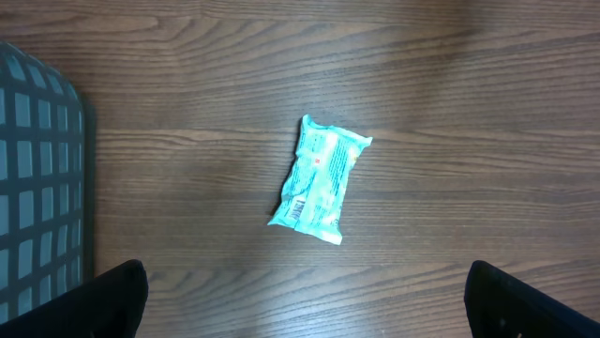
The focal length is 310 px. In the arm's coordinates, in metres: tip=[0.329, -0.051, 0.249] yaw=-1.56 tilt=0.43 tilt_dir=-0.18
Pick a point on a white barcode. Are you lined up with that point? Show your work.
White barcode: pixel (298, 206)
Spot straight below the gripper: (280, 193)
Offset right in the image: about 0.019 m
Offset up in the image: about -0.012 m
Image right, in the arm's axes = (cos(yaw), sin(yaw)) = (cos(-1.56), sin(-1.56)) = (0.011, -1.000)
Image up, in the arm's axes = (-sin(yaw), cos(yaw)) = (1.000, 0.011)
Move = offset right * image right + offset up * image up = 0.019 * (0.011, -1.000) + (-0.012) * (1.000, 0.011) = (-0.012, -0.019) m
Goal = tip + move = (0.329, -0.051) + (-0.012, -0.019) = (0.317, -0.070) m
Length of the move = sqrt((-0.012)^2 + (-0.019)^2) = 0.022 m
Lined up (within 0.02 m)? 0.022 >= 0.02, so no
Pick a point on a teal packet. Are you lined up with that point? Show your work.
Teal packet: pixel (330, 148)
Spot straight below the gripper: (280, 193)
Offset right in the image: about 0.052 m
Offset up in the image: about 0.049 m
Image right, in the arm's axes = (cos(yaw), sin(yaw)) = (cos(-1.56), sin(-1.56)) = (0.011, -1.000)
Image up, in the arm's axes = (-sin(yaw), cos(yaw)) = (1.000, 0.011)
Move = offset right * image right + offset up * image up = 0.052 * (0.011, -1.000) + 0.049 * (1.000, 0.011) = (0.050, -0.051) m
Goal = tip + move = (0.329, -0.051) + (0.050, -0.051) = (0.379, -0.102) m
Length of the move = sqrt(0.050^2 + (-0.051)^2) = 0.071 m
Lined up (within 0.02 m)? 0.071 >= 0.02, so no
